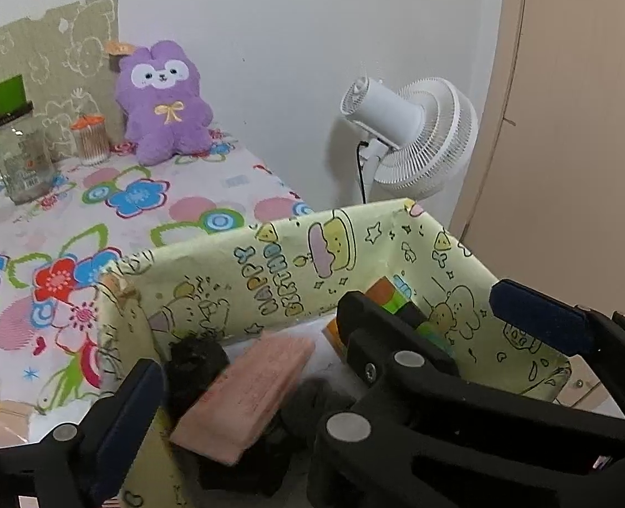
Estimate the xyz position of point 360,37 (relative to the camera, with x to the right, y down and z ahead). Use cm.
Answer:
(12.3, -49.6, 66.6)

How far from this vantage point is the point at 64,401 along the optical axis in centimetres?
17.7

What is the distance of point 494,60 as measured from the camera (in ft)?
2.862

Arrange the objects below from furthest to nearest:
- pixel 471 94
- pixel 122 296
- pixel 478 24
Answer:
pixel 471 94 > pixel 478 24 > pixel 122 296

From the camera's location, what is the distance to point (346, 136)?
2.693 feet

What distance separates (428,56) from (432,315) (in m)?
0.854

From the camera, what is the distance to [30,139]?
13.09 inches

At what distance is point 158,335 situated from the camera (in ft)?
0.604

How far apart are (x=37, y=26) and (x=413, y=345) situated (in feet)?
2.136

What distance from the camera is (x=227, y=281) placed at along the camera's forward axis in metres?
0.183

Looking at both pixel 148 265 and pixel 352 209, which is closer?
pixel 148 265

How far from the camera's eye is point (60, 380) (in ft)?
0.620

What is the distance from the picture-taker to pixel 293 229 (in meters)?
0.190

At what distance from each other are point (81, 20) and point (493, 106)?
1131 millimetres

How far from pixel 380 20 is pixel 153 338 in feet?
2.660

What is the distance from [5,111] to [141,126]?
0.691 feet

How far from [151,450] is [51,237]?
1.098ft

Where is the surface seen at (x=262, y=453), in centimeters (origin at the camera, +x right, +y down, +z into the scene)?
(-2.1, 8.9, 13.3)

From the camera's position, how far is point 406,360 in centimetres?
7.2

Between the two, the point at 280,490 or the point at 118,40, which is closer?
the point at 280,490

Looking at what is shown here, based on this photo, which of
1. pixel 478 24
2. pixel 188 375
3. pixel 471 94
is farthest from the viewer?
pixel 471 94

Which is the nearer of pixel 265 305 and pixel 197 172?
pixel 265 305

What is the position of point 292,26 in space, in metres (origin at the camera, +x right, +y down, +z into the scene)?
(-0.027, -0.459, 0.579)
